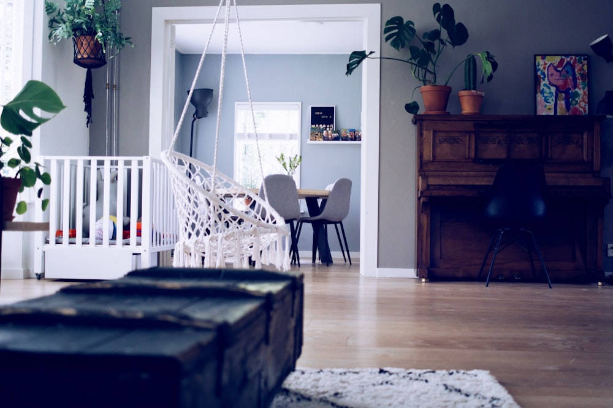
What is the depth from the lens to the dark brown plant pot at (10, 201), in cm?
157.4
